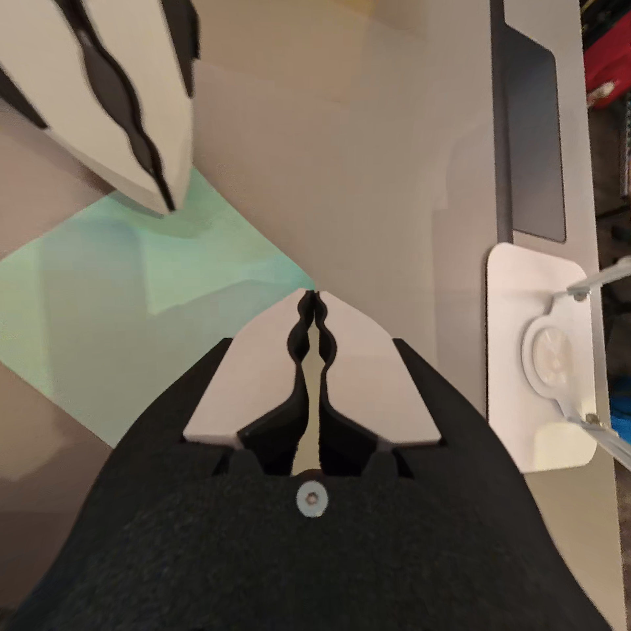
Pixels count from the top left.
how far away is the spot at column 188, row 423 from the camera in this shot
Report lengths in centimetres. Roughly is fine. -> 7 centimetres
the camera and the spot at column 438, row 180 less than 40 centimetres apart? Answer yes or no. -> yes
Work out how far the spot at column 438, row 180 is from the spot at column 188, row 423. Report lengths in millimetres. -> 291 millimetres
